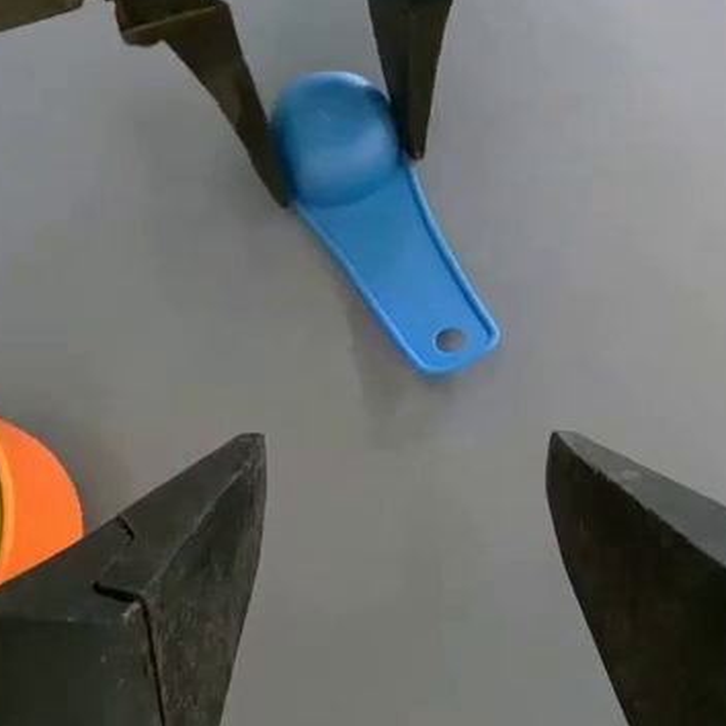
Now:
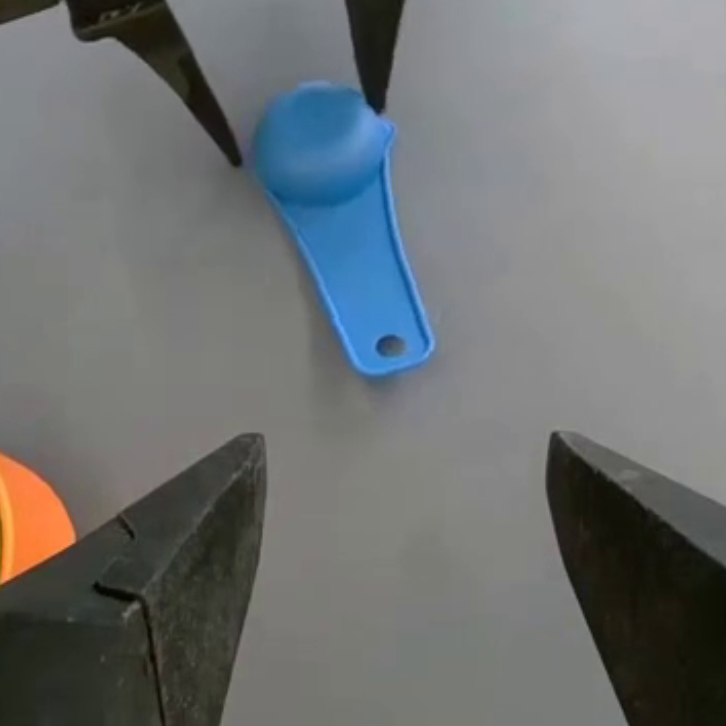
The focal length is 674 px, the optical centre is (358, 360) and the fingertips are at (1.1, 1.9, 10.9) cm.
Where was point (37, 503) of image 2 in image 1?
[40, 472]
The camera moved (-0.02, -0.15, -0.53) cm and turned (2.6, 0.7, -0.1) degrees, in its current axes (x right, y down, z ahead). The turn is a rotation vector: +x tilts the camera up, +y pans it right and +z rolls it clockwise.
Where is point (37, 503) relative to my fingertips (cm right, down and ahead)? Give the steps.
Match in image 1: (40, 472)
Lens distortion: small
Without the rotation = (40, 472) rotated by (-2.6, -0.7, 0.1) degrees = (27, 504)
Shift in x = 27 − 37 = -10 px
Pixels from centre = 27 − 358 = -331 px
Depth = (focal length × move right − pixels from centre × move ahead) / shift = (674 × (-0.02) − (-331) × (-0.53)) / (-10) = (-13.48 − 175.43) / (-10) = -188.91 / (-10) = 18.9 cm
Right of the camera = (x − centre x) × depth / focal length = (37 − 358) × 18.9 / 674 = -9.0 cm
Down from the camera = (y − centre y) × depth / focal length = (503 − 360) × 18.9 / 674 = 4.0 cm
Offset = (right, down, depth) − fingertips = (-9.0, 4.0, 18.9) − (1.1, 1.9, 10.9) = (-10.1, 2.1, 8.0) cm
Between the fingers? no
